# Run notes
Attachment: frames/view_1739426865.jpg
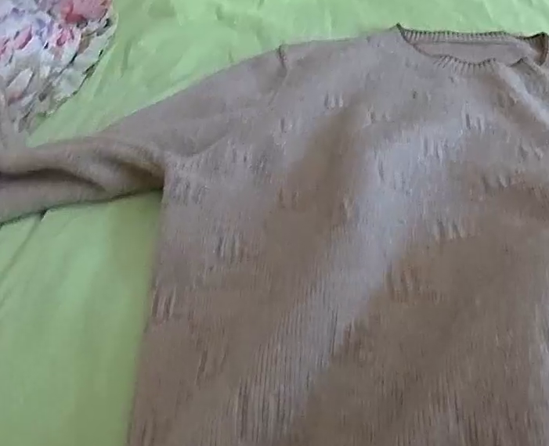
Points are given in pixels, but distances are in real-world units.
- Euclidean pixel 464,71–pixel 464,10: 5 in
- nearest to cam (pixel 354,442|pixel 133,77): Pixel 354,442
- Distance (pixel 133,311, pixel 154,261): 1 in
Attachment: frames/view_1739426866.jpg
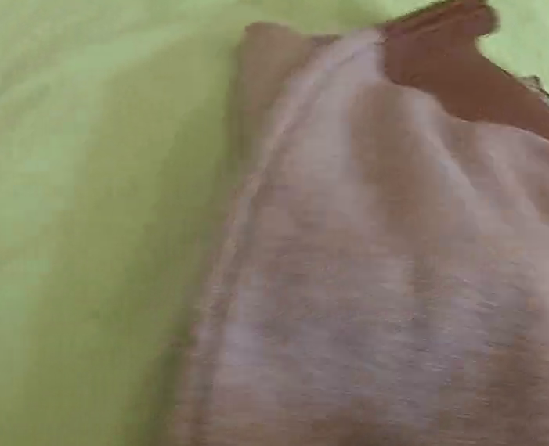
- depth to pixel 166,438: 4 in
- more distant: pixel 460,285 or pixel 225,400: Pixel 460,285
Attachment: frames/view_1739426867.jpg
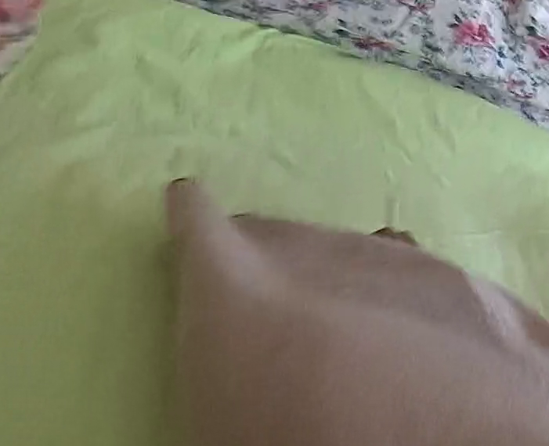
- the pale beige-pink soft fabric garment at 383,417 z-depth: 7 in
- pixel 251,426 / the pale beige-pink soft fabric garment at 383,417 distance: 2 in
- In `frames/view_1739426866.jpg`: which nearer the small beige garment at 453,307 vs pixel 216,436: Pixel 216,436
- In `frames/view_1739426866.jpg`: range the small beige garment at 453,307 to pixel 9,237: 5 in
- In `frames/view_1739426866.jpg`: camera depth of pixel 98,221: 6 in
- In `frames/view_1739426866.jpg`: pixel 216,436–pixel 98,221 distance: 3 in
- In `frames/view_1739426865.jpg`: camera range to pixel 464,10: 18 in
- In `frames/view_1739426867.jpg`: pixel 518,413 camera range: 8 in
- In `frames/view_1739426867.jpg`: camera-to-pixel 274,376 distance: 7 in
